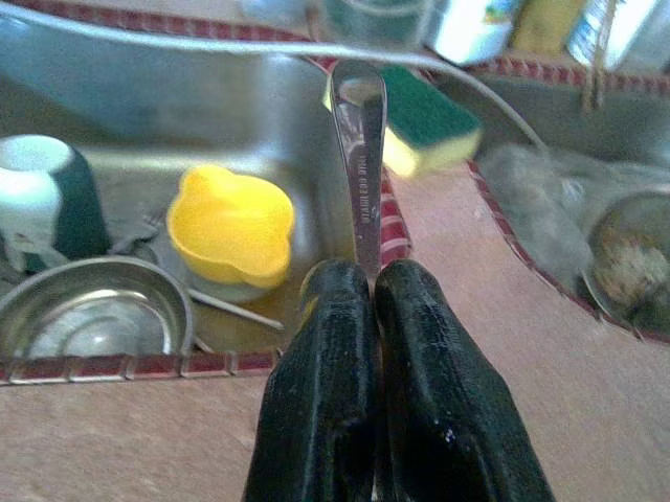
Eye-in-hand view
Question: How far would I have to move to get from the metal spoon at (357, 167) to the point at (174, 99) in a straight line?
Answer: roughly 13.8in

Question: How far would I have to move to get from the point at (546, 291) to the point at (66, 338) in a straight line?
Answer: roughly 13.6in

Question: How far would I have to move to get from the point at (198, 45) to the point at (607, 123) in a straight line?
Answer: roughly 18.8in

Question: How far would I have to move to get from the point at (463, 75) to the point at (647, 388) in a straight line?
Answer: roughly 12.4in

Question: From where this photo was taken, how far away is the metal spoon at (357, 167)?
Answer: roughly 4.9in

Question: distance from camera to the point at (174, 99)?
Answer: roughly 16.1in

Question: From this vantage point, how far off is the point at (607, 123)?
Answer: roughly 20.3in

